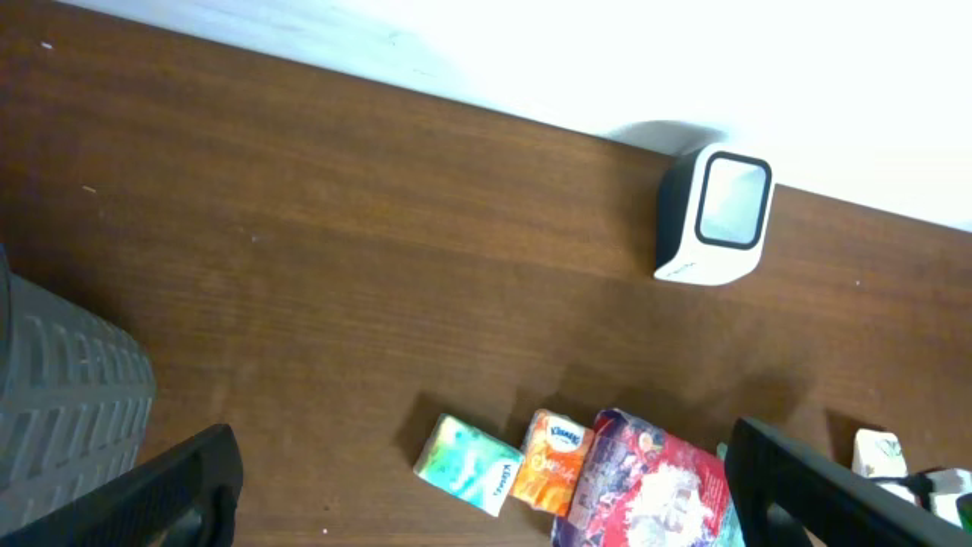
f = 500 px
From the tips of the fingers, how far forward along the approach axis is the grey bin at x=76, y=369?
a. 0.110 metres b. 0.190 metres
a
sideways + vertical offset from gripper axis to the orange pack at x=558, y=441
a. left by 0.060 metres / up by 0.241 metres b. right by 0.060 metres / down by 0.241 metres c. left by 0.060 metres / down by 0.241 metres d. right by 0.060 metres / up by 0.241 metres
b
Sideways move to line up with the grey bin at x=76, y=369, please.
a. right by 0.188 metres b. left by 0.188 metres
b
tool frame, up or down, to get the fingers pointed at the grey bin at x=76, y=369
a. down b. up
a
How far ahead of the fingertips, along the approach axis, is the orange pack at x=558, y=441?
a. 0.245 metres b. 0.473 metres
a
